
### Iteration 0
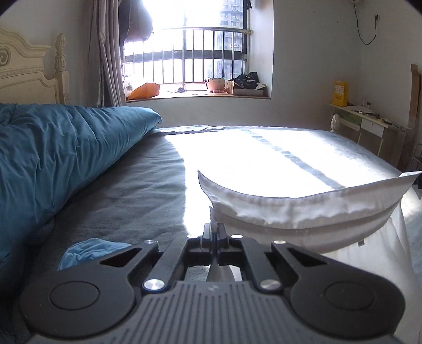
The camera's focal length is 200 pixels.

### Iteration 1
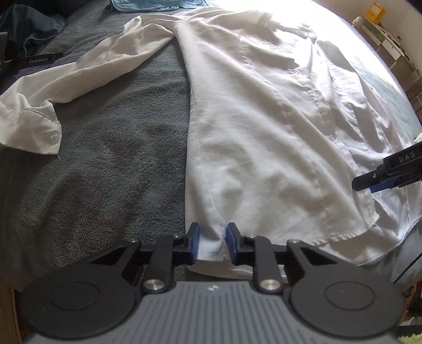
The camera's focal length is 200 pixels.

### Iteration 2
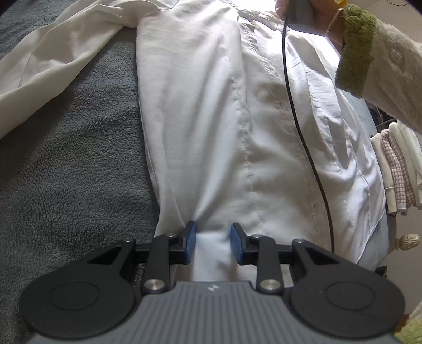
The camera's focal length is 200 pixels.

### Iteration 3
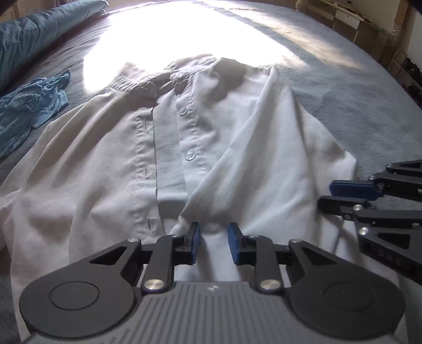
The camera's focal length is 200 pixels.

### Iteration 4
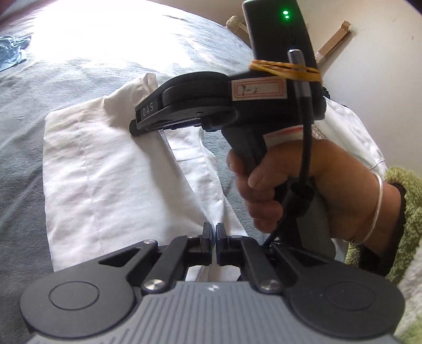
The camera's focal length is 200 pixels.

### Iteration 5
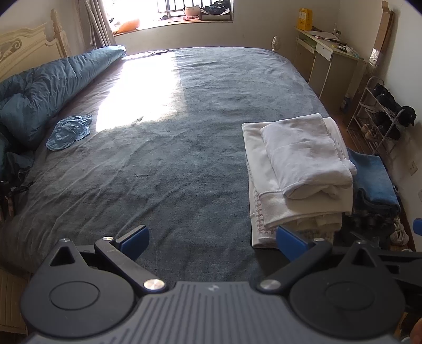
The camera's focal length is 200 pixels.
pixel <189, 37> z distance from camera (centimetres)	164.5
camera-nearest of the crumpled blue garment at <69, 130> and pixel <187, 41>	crumpled blue garment at <69, 130>
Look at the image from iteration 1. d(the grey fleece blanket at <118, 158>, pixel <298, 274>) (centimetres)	17.3
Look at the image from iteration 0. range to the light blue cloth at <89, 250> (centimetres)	29.8
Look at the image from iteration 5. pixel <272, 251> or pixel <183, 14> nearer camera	pixel <272, 251>
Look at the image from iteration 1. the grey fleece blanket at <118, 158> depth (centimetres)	17.2
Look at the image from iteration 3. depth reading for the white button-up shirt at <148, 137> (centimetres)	20.9
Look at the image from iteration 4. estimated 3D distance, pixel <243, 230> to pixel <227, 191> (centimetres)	7.6
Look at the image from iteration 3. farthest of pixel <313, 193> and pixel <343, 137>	pixel <343, 137>
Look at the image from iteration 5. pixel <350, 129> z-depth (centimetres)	132.7
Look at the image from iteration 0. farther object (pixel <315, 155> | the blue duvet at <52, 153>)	pixel <315, 155>
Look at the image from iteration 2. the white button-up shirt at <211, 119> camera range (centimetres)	18.2
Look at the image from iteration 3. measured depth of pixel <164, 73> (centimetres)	25.3
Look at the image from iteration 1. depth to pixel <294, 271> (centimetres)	7.2
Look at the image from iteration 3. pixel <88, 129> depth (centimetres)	20.6
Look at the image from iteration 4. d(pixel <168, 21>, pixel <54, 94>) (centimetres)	81.1
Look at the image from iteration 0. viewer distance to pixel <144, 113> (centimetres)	85.3
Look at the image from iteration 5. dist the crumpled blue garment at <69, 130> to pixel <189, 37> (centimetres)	160.5
